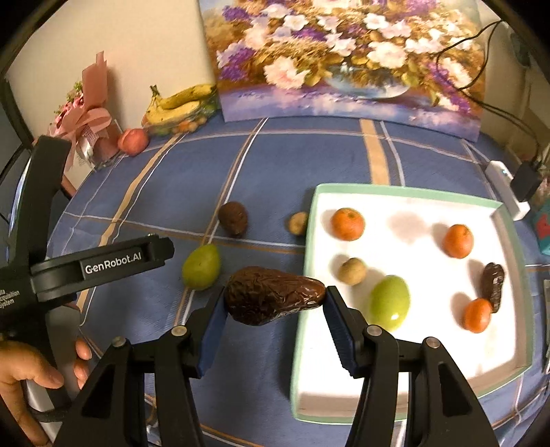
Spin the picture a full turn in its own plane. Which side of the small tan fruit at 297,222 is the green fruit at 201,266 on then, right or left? Left.
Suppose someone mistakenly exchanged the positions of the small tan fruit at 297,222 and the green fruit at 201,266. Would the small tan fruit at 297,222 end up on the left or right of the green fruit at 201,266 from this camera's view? Left.
